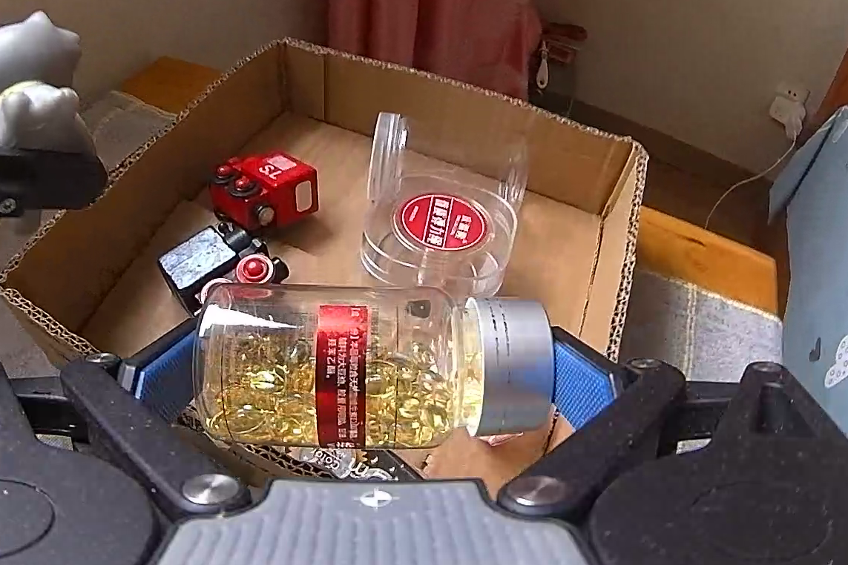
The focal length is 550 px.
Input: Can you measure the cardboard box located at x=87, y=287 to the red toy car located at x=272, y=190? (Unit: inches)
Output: 4.5 inches
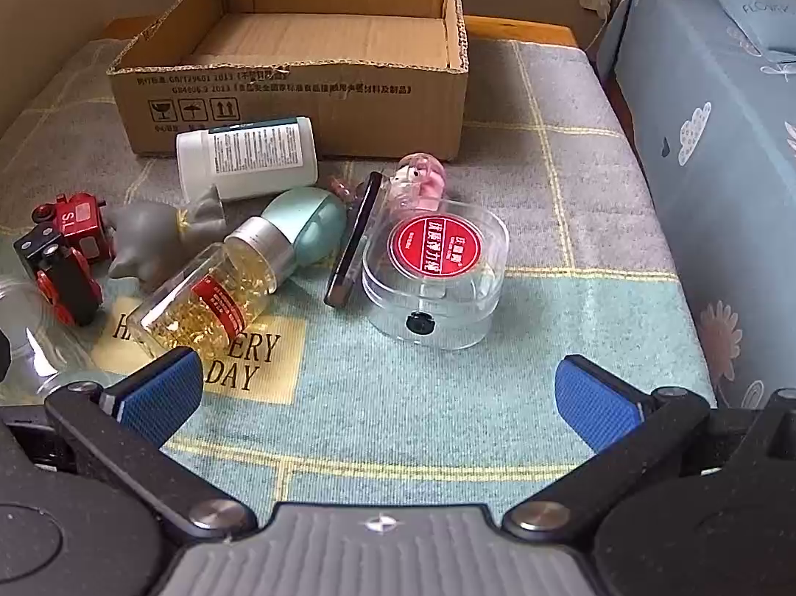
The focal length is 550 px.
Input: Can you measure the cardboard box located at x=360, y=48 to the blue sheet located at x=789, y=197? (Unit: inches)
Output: 22.3 inches
